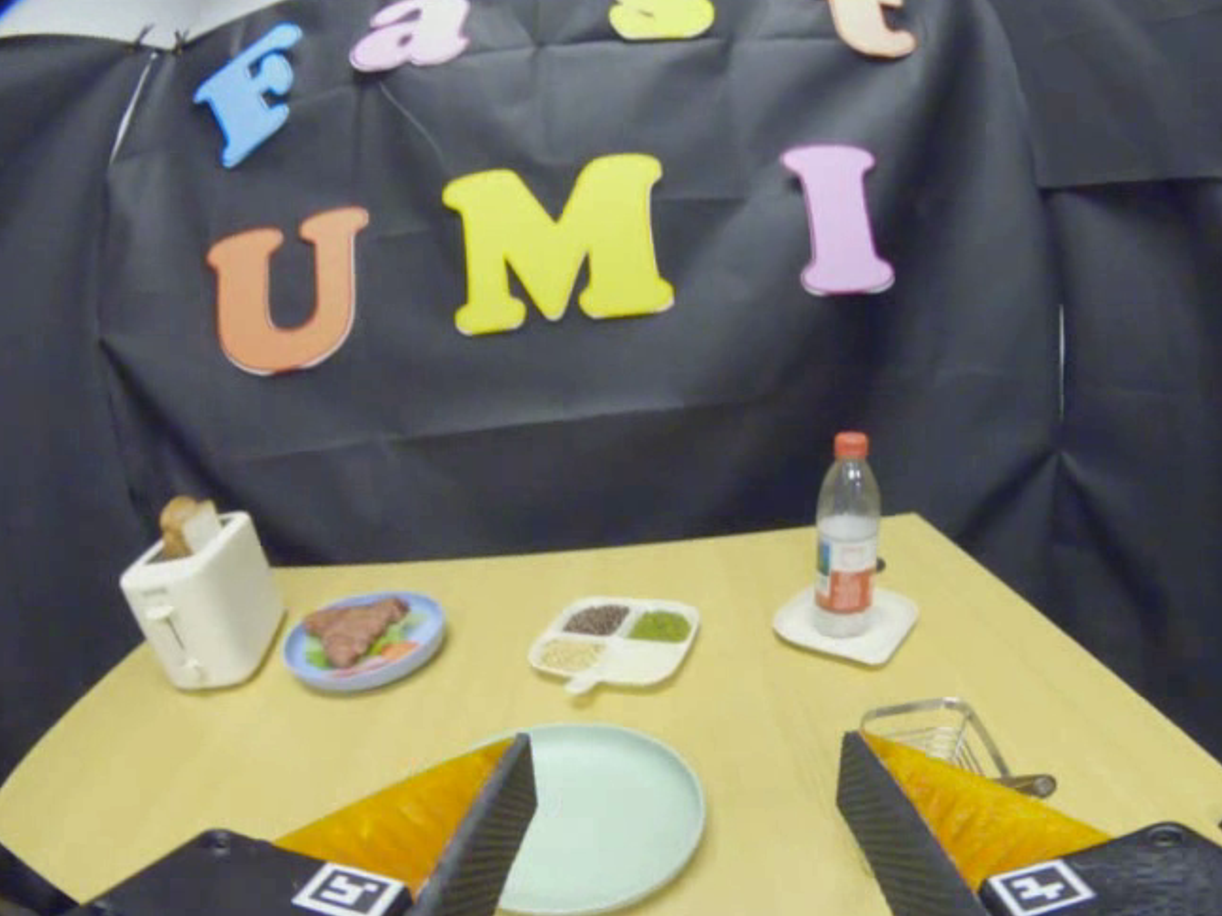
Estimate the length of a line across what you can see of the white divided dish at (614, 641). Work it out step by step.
True span ~ 17.4 cm
Edge pixels: (529, 652), (697, 637)
Apparent span = sqrt((697 - 529)**2 + (652 - 637)**2) = 169 px
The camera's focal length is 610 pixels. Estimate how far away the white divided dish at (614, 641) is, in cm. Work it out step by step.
Depth = focal length * true span / apparent span = 610 * 17.4 / 169 = 62.8 cm
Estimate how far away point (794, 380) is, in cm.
99.5
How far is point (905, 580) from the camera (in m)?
0.708
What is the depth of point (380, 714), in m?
0.487
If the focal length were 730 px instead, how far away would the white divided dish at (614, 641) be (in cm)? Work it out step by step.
Depth = focal length * true span / apparent span = 730 * 17.4 / 169 = 75.2 cm
